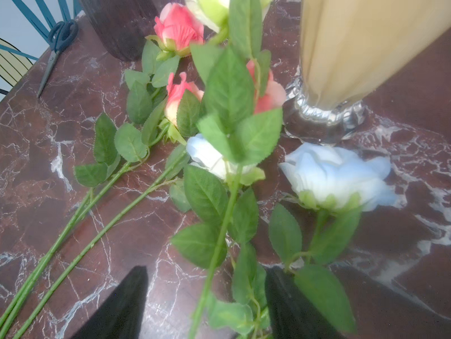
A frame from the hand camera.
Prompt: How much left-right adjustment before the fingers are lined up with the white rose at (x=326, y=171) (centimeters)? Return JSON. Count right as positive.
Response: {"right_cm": 9.9}

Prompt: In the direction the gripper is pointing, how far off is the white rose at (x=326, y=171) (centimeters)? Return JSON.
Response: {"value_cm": 7.6}

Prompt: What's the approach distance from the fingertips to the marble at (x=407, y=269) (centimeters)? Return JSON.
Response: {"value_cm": 5.2}

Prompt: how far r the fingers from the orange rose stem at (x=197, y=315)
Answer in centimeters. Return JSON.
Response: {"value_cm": 12.2}

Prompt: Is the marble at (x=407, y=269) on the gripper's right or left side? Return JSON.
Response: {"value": "right"}

